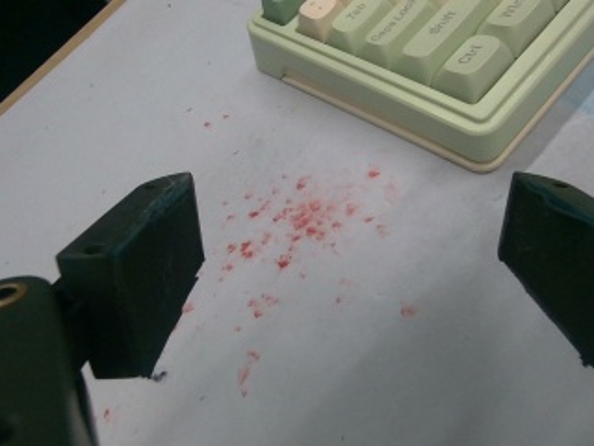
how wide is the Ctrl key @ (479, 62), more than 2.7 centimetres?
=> no
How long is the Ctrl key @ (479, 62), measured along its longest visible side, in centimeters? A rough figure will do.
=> 2
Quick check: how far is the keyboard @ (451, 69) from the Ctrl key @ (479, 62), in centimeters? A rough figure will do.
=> 1
